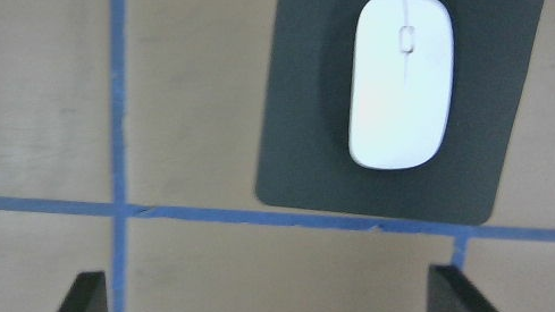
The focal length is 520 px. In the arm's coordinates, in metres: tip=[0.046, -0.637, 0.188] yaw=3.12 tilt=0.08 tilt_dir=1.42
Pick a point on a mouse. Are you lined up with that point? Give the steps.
Mouse: at (402, 72)
Where the gripper would land: (247, 127)
Error right in the picture ≈ 0.093 m
Error up in the picture ≈ 0.040 m
Picture right, in the arm's axes = (cos(yaw), sin(yaw)) = (cos(3.12), sin(3.12)) = (-1.000, 0.022)
Picture up, in the arm's axes = (-sin(yaw), cos(yaw)) = (-0.022, -1.000)
Move = error right × picture right + error up × picture up = 0.093 × (-1.000, 0.022) + 0.040 × (-0.022, -1.000) = (-0.094, -0.038) m
Goal = tip + move = (0.046, -0.637) + (-0.094, -0.038) = (-0.048, -0.675) m
Length of the move = √((-0.094)² + (-0.038)²) = 0.101 m
Lined up (within 0.02 m)? 0.101 ≥ 0.02, so no
